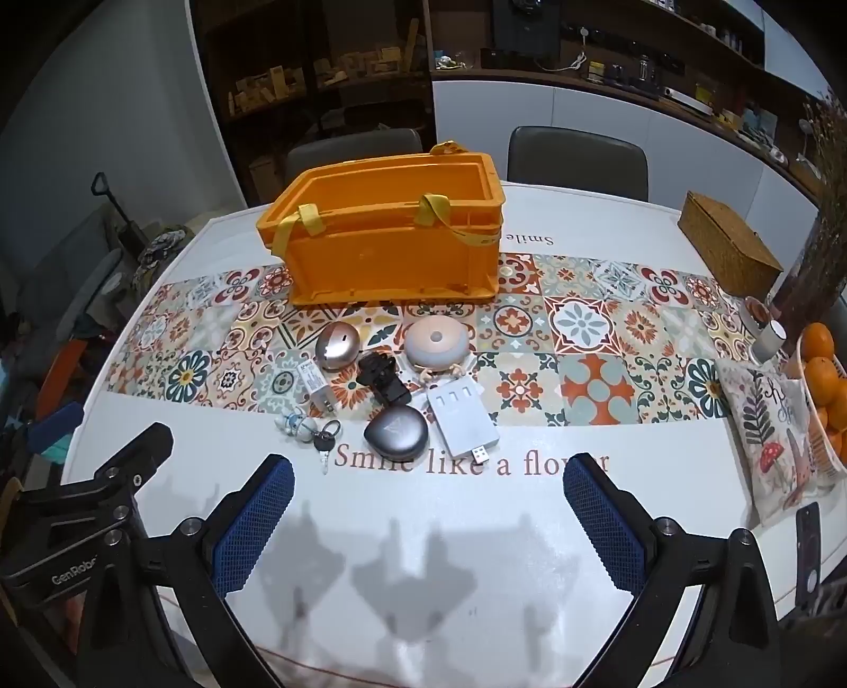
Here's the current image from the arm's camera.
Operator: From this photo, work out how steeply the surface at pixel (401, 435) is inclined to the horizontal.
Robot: 6 degrees.
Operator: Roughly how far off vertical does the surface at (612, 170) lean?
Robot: 21 degrees.
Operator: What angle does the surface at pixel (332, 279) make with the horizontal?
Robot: 84 degrees.
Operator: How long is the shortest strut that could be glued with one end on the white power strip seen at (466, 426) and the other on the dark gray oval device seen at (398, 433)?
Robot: 13 millimeters.
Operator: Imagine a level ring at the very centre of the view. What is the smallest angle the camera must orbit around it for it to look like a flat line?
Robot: 50 degrees.
